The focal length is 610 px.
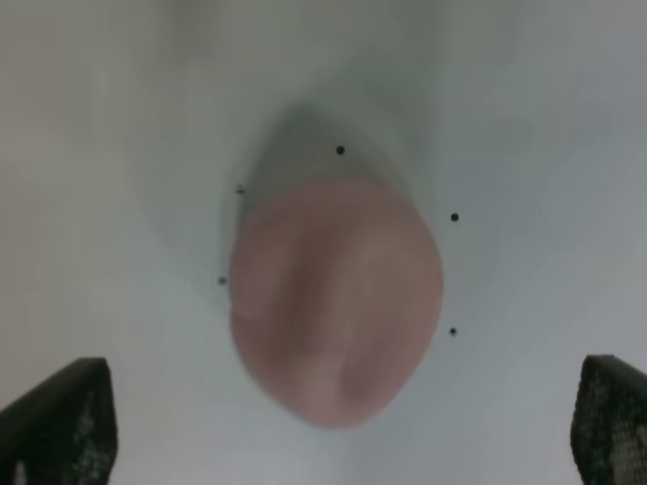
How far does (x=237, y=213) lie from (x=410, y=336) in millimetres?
66

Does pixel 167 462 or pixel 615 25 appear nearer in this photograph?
pixel 615 25

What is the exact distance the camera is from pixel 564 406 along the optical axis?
20.9 centimetres

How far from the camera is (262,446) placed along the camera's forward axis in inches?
8.39

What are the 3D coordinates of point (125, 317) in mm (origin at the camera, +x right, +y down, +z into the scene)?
(-64, 24, 200)

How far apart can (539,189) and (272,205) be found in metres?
0.082

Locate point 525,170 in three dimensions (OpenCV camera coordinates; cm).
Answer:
(6.0, -2.2, 18.8)

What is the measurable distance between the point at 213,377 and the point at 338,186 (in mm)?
77

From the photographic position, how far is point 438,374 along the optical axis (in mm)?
206

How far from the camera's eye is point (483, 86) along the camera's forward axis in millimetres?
181

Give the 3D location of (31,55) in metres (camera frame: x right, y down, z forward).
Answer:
(-0.085, -0.054, 0.179)

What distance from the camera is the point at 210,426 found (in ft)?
0.692

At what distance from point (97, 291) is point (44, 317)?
0.065 ft

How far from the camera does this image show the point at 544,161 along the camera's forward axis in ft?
0.613

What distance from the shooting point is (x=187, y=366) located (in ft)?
0.671

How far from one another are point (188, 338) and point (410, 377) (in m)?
0.075

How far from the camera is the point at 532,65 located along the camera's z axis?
0.590 feet

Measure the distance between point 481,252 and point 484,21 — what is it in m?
0.068

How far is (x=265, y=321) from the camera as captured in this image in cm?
18.7
